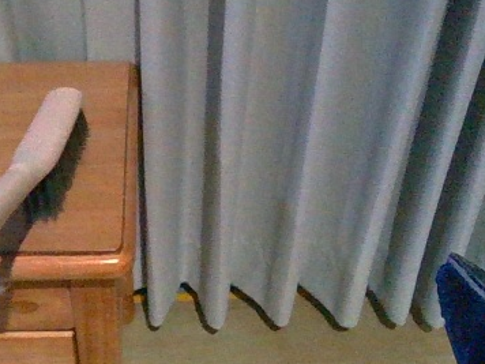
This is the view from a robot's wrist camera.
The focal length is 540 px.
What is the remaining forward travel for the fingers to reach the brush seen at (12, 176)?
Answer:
About 25.0 centimetres.
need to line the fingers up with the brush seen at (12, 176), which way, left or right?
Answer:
From what I can see, left.
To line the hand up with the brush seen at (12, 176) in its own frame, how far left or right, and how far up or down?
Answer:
Move 12.0 centimetres left and 13.8 centimetres down.
